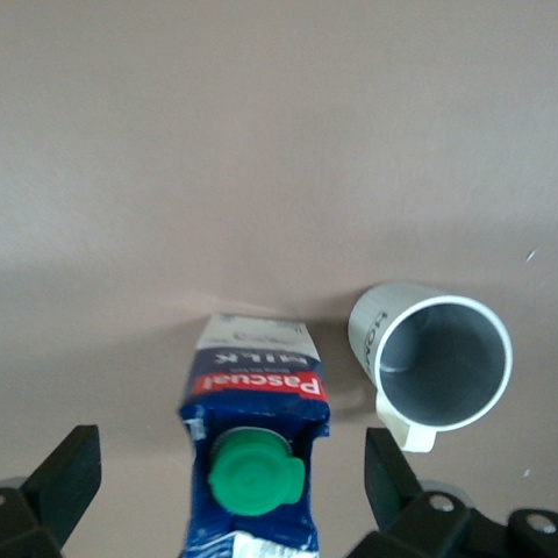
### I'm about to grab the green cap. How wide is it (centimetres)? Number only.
3

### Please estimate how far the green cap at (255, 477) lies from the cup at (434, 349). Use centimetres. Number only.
23

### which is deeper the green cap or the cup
cup

